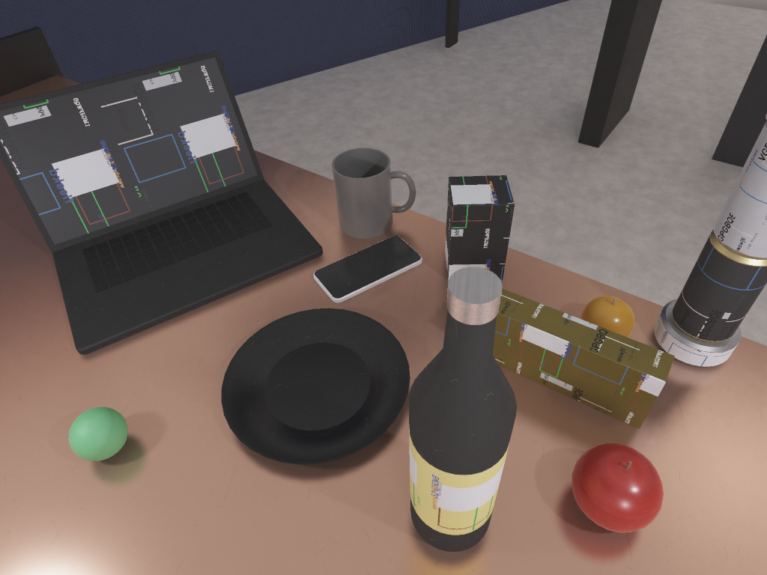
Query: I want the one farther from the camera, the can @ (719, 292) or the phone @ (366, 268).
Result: The phone
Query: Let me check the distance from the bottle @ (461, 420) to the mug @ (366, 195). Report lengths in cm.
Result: About 47.0 centimeters
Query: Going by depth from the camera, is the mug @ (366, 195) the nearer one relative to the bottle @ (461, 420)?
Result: No
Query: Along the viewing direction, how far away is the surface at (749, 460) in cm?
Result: About 52.6 centimeters
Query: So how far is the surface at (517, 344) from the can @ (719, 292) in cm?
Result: About 21.0 centimeters
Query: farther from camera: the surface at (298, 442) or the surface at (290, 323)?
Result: The surface at (290, 323)
